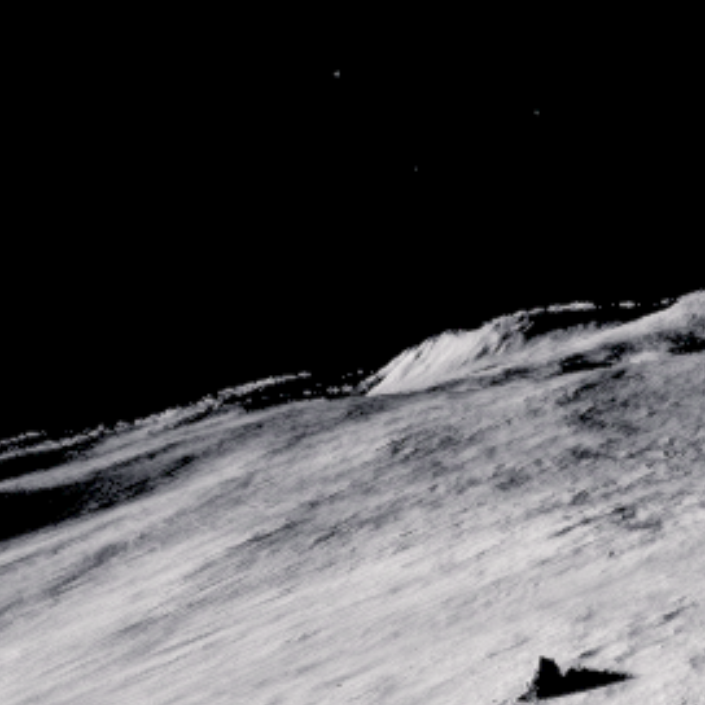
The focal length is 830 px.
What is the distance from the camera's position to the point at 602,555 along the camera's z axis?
18.6 m

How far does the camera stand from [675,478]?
3841 cm

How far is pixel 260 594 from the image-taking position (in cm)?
3688

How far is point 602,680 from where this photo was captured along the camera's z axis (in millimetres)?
8244

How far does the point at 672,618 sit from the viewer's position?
32.7 feet

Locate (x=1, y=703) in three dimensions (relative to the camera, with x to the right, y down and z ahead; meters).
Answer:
(-11.59, 12.13, 29.77)

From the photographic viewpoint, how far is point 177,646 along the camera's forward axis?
91.6 feet

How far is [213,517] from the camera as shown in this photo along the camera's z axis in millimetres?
76246

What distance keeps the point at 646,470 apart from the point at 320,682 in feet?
117

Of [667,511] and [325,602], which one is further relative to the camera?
[325,602]

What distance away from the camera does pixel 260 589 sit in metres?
39.0

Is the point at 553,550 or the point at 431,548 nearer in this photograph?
the point at 553,550

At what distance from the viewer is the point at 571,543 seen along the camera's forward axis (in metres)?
23.3

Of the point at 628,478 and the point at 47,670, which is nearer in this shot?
the point at 47,670

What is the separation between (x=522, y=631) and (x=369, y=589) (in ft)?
49.5

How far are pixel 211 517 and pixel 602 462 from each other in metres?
38.4

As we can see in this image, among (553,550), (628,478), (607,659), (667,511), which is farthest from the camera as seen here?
(628,478)

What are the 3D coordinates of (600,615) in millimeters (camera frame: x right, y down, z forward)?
(3696, 3953, 11731)

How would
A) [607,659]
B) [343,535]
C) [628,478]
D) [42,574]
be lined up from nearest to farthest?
1. [607,659]
2. [628,478]
3. [343,535]
4. [42,574]

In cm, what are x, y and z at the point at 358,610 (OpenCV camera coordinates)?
(34, 714, 2247)

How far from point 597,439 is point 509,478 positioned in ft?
36.6

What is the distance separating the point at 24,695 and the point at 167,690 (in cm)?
1354

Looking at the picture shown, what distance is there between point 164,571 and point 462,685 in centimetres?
5135
